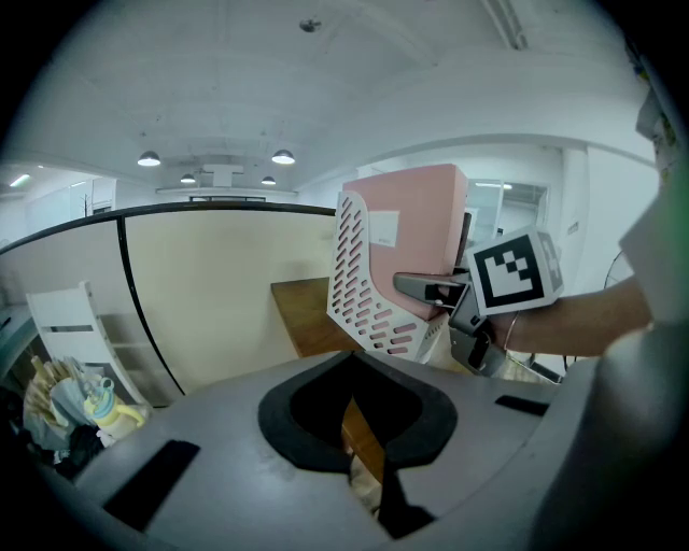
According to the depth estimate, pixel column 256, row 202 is 449 mm from the camera.
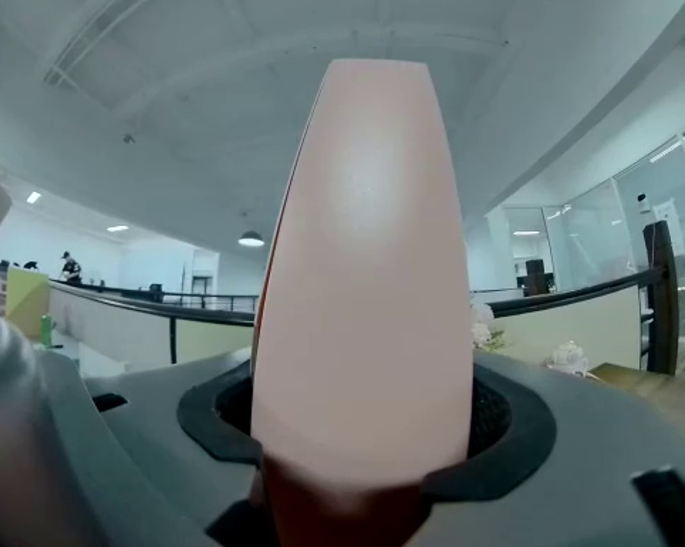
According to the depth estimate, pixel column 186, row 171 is 3443 mm from the camera.
